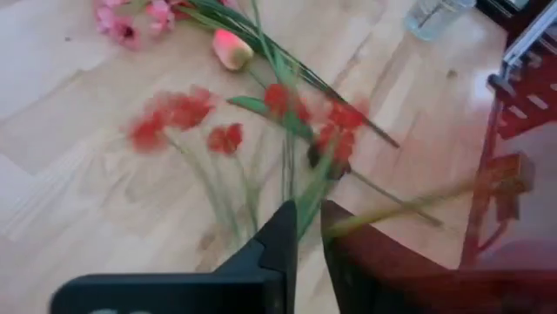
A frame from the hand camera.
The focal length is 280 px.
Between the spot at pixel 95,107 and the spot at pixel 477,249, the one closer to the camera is the spot at pixel 95,107.
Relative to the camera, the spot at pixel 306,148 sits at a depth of 12.0 inches.
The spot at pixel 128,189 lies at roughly 9.1 inches from the camera.
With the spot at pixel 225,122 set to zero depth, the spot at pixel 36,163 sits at -2.7 inches.
